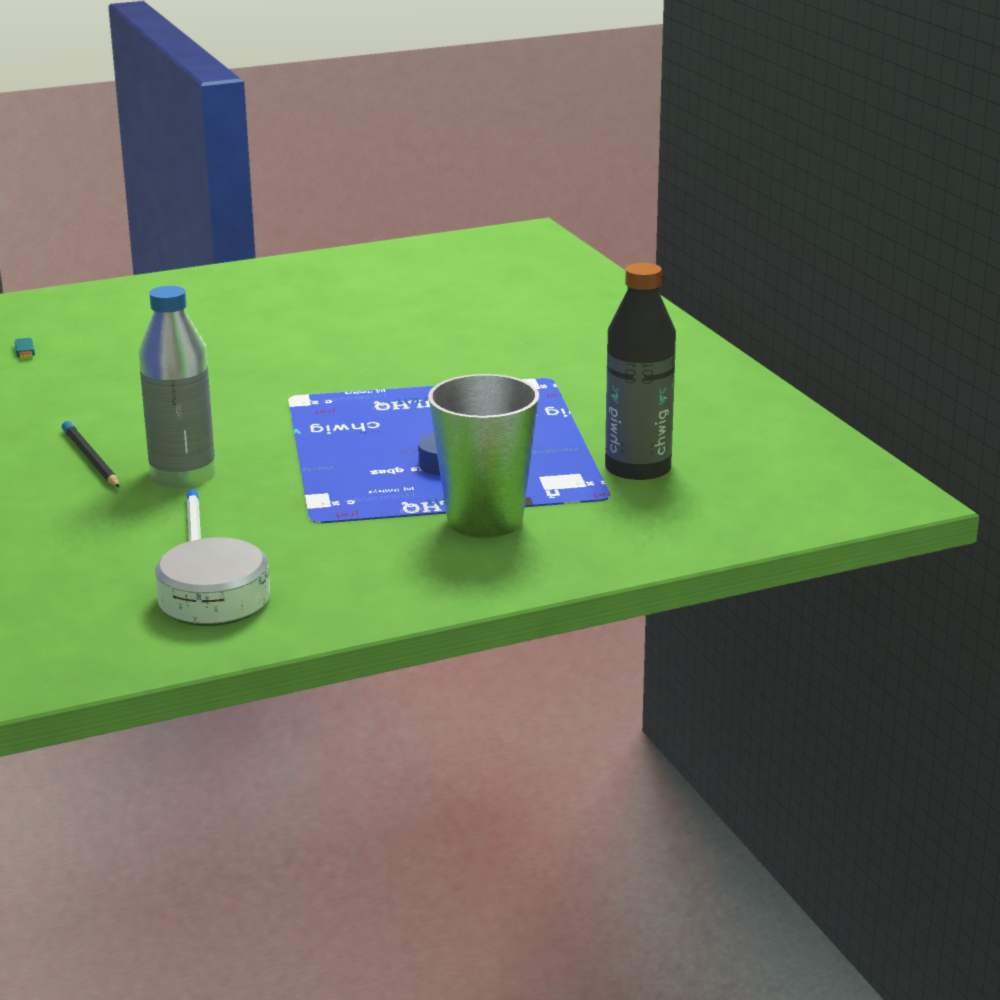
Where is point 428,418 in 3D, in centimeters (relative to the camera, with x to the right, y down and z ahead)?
(-6.6, -7.5, 181.0)

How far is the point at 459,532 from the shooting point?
1.600 meters

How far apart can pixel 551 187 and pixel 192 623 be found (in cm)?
371.5

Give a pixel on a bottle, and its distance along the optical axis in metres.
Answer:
(176, 394), 1.647 metres

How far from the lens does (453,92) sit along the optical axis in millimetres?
5928

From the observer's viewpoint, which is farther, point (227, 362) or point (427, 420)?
point (227, 362)

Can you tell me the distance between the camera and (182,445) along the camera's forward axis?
1.668 meters

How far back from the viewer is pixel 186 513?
1641 millimetres

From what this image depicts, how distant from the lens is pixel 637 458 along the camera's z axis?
66.31 inches

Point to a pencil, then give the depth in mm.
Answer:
[193, 515], 1617 mm

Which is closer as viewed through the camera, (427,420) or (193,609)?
(193,609)

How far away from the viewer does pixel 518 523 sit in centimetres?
160.5

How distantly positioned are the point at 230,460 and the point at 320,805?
96.4 centimetres

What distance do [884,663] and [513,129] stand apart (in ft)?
12.055

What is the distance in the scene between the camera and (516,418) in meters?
1.542

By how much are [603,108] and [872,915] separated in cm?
387.5

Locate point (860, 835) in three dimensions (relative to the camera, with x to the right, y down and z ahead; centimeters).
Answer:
(40.7, 37.9, 222.3)

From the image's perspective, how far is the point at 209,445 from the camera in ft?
5.537

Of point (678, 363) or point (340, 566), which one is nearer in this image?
point (340, 566)
